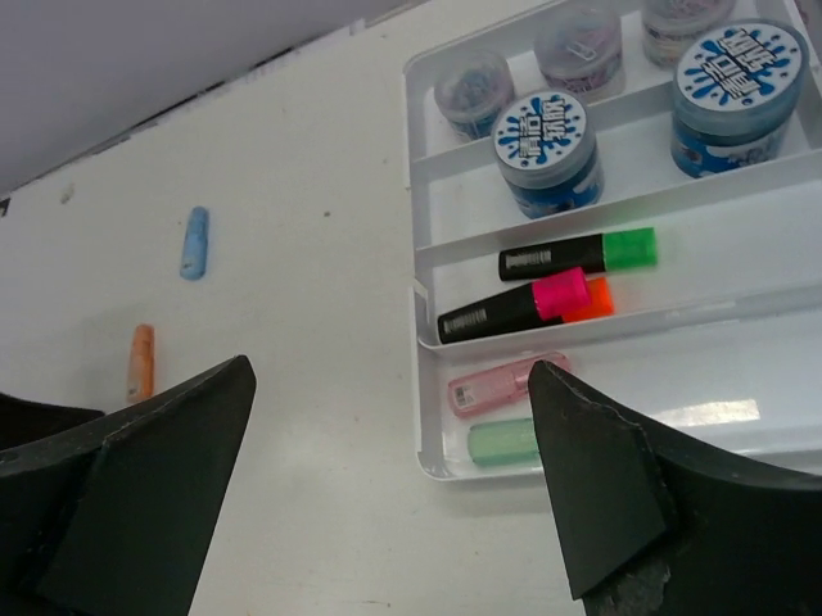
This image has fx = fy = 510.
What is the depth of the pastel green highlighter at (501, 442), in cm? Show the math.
Actual span ≈ 2.9 cm
Edges: (499, 422), (505, 466)
Span in pixels = √((505 - 499)² + (466 - 422)²) = 44 px
Depth = focal length · actual span / span in pixels = 510 · 2.9 / 44 = 33.6 cm
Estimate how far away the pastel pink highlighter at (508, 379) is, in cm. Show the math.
Actual span ≈ 2.7 cm
Edges: (503, 364), (516, 403)
Span in pixels = √((516 - 503)² + (403 - 364)²) = 41 px
Depth = focal length · actual span / span in pixels = 510 · 2.7 / 41 = 33.6 cm
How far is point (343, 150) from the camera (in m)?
0.494
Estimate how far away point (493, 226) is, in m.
0.392
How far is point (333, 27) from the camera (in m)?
0.583
